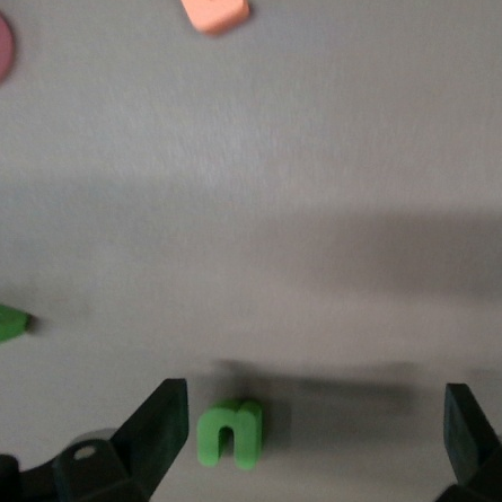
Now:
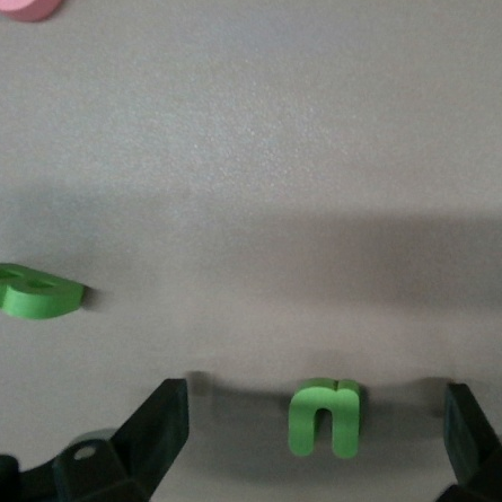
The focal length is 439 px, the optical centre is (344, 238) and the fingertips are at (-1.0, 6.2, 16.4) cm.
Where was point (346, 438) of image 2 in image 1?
[245, 452]
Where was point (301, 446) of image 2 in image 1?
[208, 458]
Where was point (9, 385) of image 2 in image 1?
out of view
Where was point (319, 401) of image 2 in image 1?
[222, 420]
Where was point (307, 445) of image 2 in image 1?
[212, 458]
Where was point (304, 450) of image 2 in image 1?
[210, 462]
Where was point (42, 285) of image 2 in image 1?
out of view
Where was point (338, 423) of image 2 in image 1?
[239, 440]
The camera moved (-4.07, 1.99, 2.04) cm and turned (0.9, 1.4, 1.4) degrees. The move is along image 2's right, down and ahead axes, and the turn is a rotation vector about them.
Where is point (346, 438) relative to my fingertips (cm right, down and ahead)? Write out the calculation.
Same point in image 1: (245, 452)
Lens distortion: small
With the camera's turn undone = (245, 452) rotated by (-0.9, -1.4, -1.4) degrees = (238, 464)
Parallax in x = 238 - 346 = -108 px
Pixels from centre = 238 - 344 = -106 px
Depth = (focal length * move right - pixels from centre * move ahead) / parallax = (439 * (-4.07) - (-106) * 2.04) / (-108) = (-1786.73 - (-216.24)) / (-108) = -1570.49 / (-108) = 14.5 cm
Right of the camera = (x - centre x) * depth / focal length = (346 - 344) * 14.5 / 439 = 0.1 cm
Down from the camera = (y - centre y) * depth / focal length = (438 - 238) * 14.5 / 439 = 6.6 cm
From the fingertips = (right, down, depth) - fingertips = (0.1, 6.6, 14.5) - (-1.0, 6.2, 16.4) = (1.1, 0.4, -1.9) cm
Between the fingers? yes
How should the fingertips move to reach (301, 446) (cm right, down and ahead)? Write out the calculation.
Same point in image 1: (208, 458)
Lens distortion: small
With the camera's turn undone = (208, 458) rotated by (-0.9, -1.4, -1.4) degrees = (201, 472)
Parallax in x = 201 - 301 = -100 px
Pixels from centre = 201 - 344 = -143 px
Depth = (focal length * move right - pixels from centre * move ahead) / parallax = (439 * (-4.07) - (-143) * 2.04) / (-100) = (-1786.73 - (-291.72)) / (-100) = -1495.01 / (-100) = 15.0 cm
Right of the camera = (x - centre x) * depth / focal length = (301 - 344) * 15.0 / 439 = -1.5 cm
Down from the camera = (y - centre y) * depth / focal length = (446 - 238) * 15.0 / 439 = 7.1 cm
From the fingertips = (right, down, depth) - fingertips = (-1.5, 7.1, 15.0) - (-1.0, 6.2, 16.4) = (-0.5, 0.9, -1.4) cm
Between the fingers? yes
